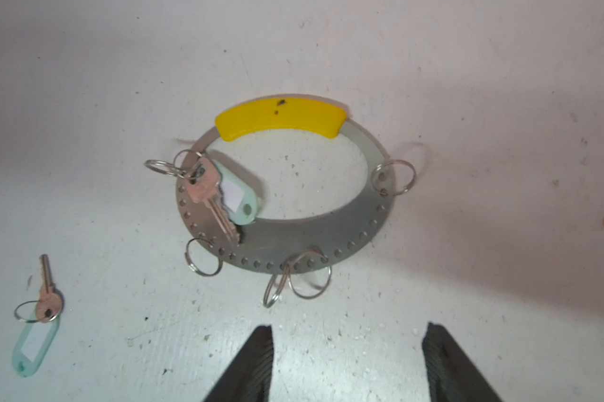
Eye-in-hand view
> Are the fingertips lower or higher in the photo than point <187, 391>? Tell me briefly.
In the photo, the fingertips appear higher than point <187, 391>.
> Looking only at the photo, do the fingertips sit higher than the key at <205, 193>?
No.
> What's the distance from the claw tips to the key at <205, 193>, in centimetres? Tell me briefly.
The distance from the fingertips to the key at <205, 193> is 13.4 centimeters.
